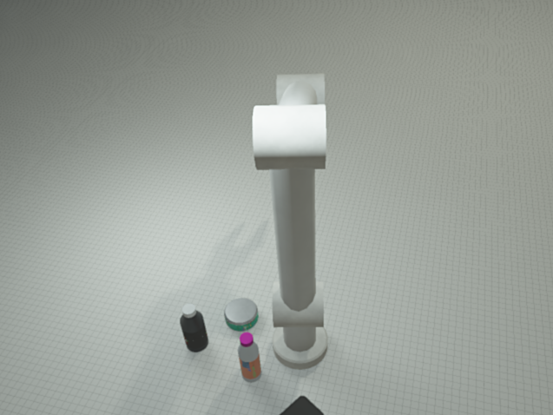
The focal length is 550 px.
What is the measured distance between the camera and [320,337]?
129.6cm

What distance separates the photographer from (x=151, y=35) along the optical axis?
2.699 metres

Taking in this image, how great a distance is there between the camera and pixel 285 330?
1.245 metres

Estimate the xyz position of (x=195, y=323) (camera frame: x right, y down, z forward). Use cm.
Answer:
(-18.6, 26.7, 126.5)

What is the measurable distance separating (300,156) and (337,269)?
72.2 centimetres

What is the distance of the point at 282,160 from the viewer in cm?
84.2

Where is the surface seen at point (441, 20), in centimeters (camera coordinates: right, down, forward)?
(81.3, -92.2, 267.5)

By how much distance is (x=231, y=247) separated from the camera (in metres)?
1.584

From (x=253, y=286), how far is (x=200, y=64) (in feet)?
4.315

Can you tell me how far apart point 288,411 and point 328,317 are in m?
0.276

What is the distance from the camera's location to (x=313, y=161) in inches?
33.19

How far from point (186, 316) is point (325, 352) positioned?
1.110 feet

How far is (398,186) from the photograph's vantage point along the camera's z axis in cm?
175.0

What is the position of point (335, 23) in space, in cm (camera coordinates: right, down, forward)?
(29.2, -90.7, 270.0)

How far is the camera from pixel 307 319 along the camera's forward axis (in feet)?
3.837

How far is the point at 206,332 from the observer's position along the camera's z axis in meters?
1.315
